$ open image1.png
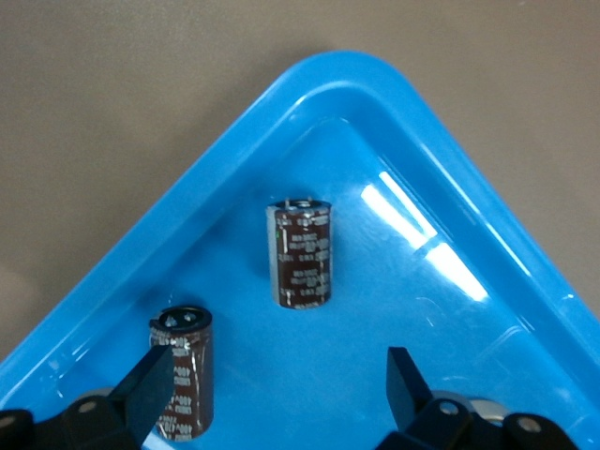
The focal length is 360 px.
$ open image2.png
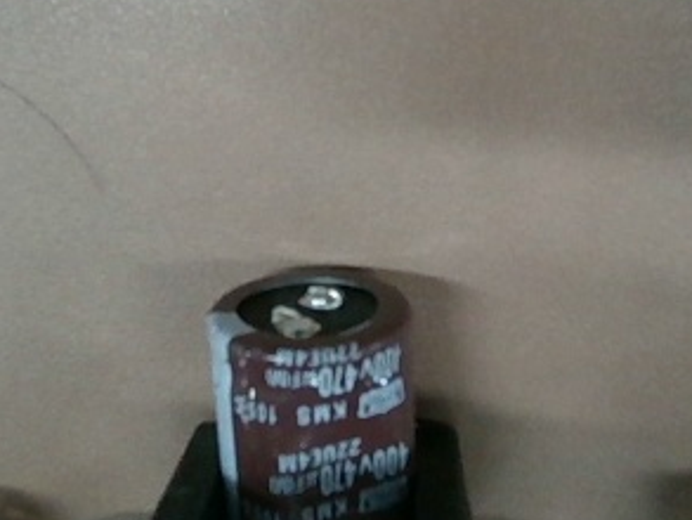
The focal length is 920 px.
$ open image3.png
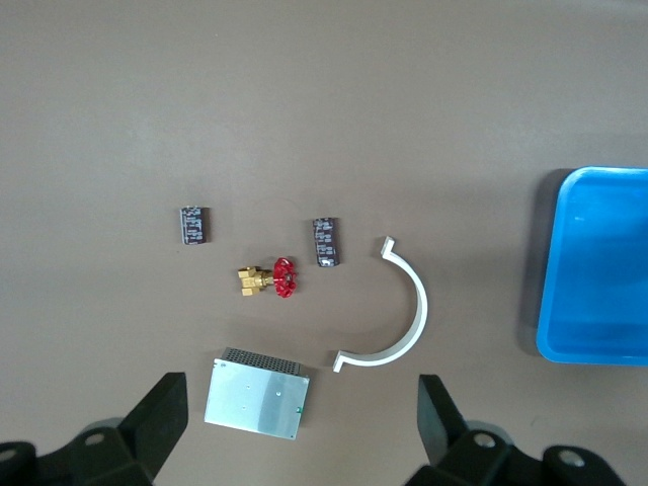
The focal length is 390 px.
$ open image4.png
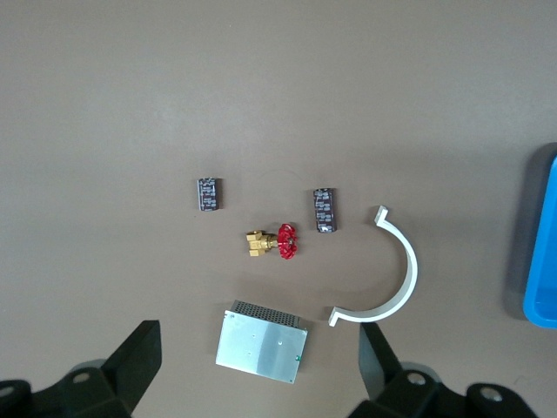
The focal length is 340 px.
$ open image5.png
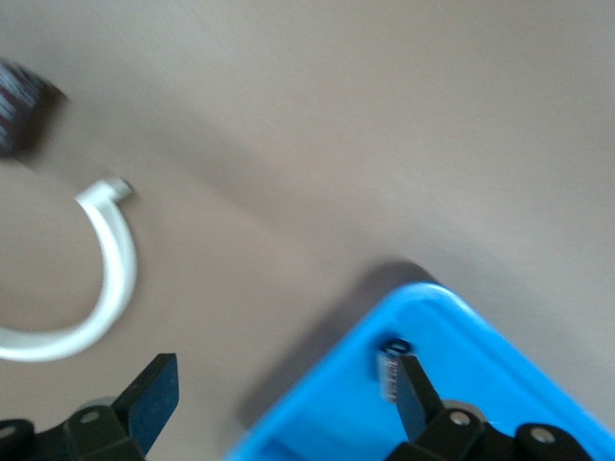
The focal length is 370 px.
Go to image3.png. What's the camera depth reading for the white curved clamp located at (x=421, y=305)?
52.2 centimeters
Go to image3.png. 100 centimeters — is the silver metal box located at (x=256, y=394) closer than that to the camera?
yep
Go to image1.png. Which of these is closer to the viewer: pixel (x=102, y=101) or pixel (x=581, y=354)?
pixel (x=102, y=101)
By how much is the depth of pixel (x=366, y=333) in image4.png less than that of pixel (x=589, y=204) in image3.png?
38.1 centimeters
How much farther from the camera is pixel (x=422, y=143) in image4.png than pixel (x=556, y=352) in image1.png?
26.3 centimeters
